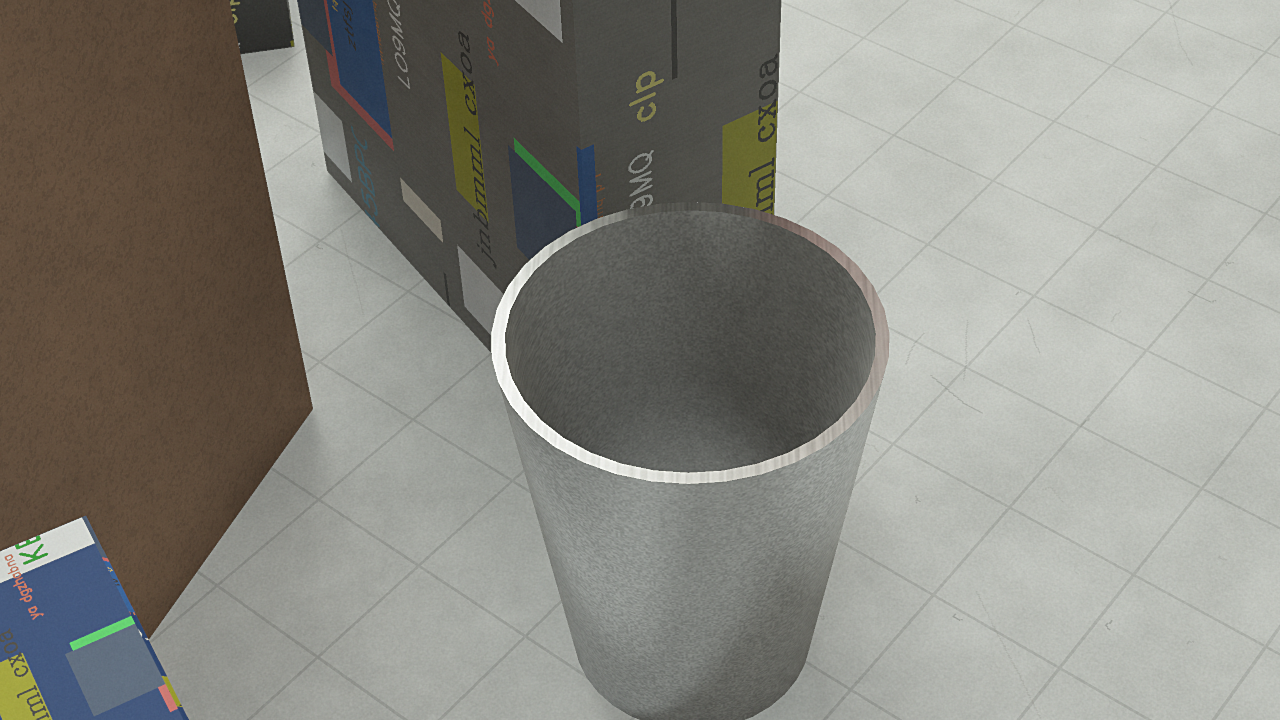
The z-distance from the camera to the cup at (x=691, y=390) is 50.1 cm.
The z-distance from the camera to point (x=251, y=431) is 54.2 cm.
The z-distance from the camera to point (x=835, y=602) is 52.1 cm.
The z-distance from the camera to point (x=554, y=478) is 42.9 cm.
The z-distance from the camera to point (x=246, y=450) is 54.2 cm.
The z-distance from the camera to point (x=491, y=84) is 50.0 cm.
